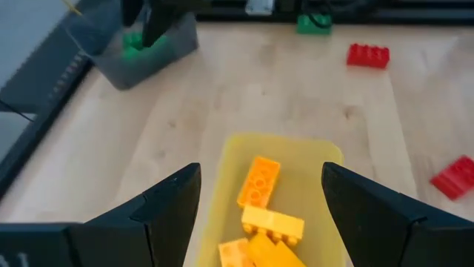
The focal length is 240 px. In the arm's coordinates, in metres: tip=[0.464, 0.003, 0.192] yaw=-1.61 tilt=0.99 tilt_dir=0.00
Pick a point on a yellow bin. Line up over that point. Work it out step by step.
Yellow bin: at (301, 154)
Spot straight below the gripper: (259, 248)
Offset right in the image ≈ 0.053 m
Offset up in the image ≈ 0.099 m
Image right, in the arm's axes = (cos(yaw), sin(yaw)) = (cos(-1.61), sin(-1.61)) = (-0.039, -0.999)
Image up, in the arm's axes = (-sin(yaw), cos(yaw)) = (0.999, -0.039)
Move = offset right × image right + offset up × image up = 0.053 × (-0.039, -0.999) + 0.099 × (0.999, -0.039) = (0.097, -0.057) m
Target = tip + move = (0.464, 0.003) + (0.097, -0.057) = (0.561, -0.054) m
Length of the move = √(0.097² + (-0.057)²) = 0.113 m
Lined up to begin with (within 0.02 m)? 0.113 ≥ 0.02, so no
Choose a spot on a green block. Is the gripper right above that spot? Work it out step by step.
Green block: at (306, 28)
Spot straight below the gripper: (259, 248)
Offset right in the image ≈ 0.104 m
Offset up in the image ≈ 0.373 m
Image right, in the arm's axes = (cos(yaw), sin(yaw)) = (cos(-1.61), sin(-1.61)) = (-0.039, -0.999)
Image up, in the arm's axes = (-sin(yaw), cos(yaw)) = (0.999, -0.039)
Move = offset right × image right + offset up × image up = 0.104 × (-0.039, -0.999) + 0.373 × (0.999, -0.039) = (0.369, -0.118) m
Target = tip + move = (0.464, 0.003) + (0.369, -0.118) = (0.833, -0.115) m
Length of the move = √(0.369² + (-0.118)²) = 0.387 m
Lined up (within 0.02 m)? 0.387 ≥ 0.02, so no
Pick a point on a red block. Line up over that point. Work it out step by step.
Red block: at (366, 55)
Spot straight below the gripper: (259, 248)
Offset right in the image ≈ 0.183 m
Offset up in the image ≈ 0.279 m
Image right, in the arm's axes = (cos(yaw), sin(yaw)) = (cos(-1.61), sin(-1.61)) = (-0.039, -0.999)
Image up, in the arm's axes = (-sin(yaw), cos(yaw)) = (0.999, -0.039)
Move = offset right × image right + offset up × image up = 0.183 × (-0.039, -0.999) + 0.279 × (0.999, -0.039) = (0.272, -0.194) m
Target = tip + move = (0.464, 0.003) + (0.272, -0.194) = (0.736, -0.191) m
Length of the move = √(0.272² + (-0.194)²) = 0.334 m
Lined up to begin with (within 0.02 m)? 0.334 ≥ 0.02, so no
